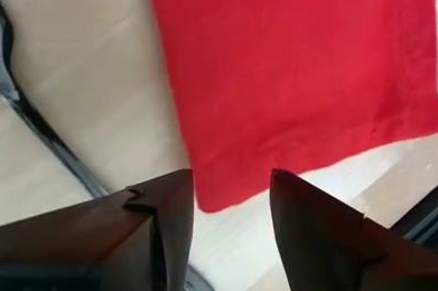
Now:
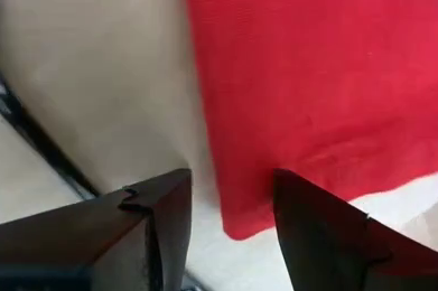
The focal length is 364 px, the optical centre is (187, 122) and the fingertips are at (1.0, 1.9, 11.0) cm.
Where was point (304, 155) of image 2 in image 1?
[256, 142]
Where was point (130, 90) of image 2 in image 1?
[117, 94]
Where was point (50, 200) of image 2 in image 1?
[56, 184]
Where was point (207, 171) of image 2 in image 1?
[181, 155]
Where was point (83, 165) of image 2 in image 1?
[83, 155]
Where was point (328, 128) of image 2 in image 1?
[275, 120]
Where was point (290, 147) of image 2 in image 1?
[245, 136]
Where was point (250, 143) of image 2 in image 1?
[213, 135]
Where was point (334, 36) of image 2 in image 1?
[272, 49]
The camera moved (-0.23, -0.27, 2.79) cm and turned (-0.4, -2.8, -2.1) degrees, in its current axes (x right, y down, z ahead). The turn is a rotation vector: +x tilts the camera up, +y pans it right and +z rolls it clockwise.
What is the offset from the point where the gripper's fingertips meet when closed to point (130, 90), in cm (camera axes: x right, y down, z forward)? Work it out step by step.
Same point in image 1: (117, 94)
Lens distortion: small
Without the rotation = (117, 94) rotated by (0.4, 2.8, 2.1) degrees = (136, 89)
Parallax in x = 136 − 130 = 6 px, too small to triangulate
Estimated depth ≈ 9.7 cm
Right of the camera = (x − centre x) × depth / focal length = (130 − 187) × 9.7 / 364 = -1.5 cm
Down from the camera = (y − centre y) × depth / focal length = (90 − 122) × 9.7 / 364 = -0.9 cm
Offset = (right, down, depth) − fingertips = (-1.5, -0.9, 9.7) − (1.0, 1.9, 11.0) = (-2.5, -2.8, -1.3) cm
Would closing now pinch that exact spot? no
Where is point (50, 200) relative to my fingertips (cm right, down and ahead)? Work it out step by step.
Same point in image 1: (56, 184)
Lens distortion: small
Without the rotation = (56, 184) rotated by (0.4, 2.8, 2.1) degrees = (74, 176)
Parallax in x = 74 − 50 = 24 px
Pixels from centre = 74 − 187 = -113 px
Depth = (focal length × move right − pixels from centre × move ahead) / parallax = (364 × (-0.23) − (-113) × 2.79) / 24 = (-83.72 − (-315.27)) / 24 = 231.55 / 24 = 9.6 cm
Right of the camera = (x − centre x) × depth / focal length = (50 − 187) × 9.6 / 364 = -3.6 cm
Down from the camera = (y − centre y) × depth / focal length = (200 − 122) × 9.6 / 364 = 2.1 cm
Offset = (right, down, depth) − fingertips = (-3.6, 2.1, 9.6) − (1.0, 1.9, 11.0) = (-4.6, 0.2, -1.4) cm
Would closing now pinch that exact spot? maybe
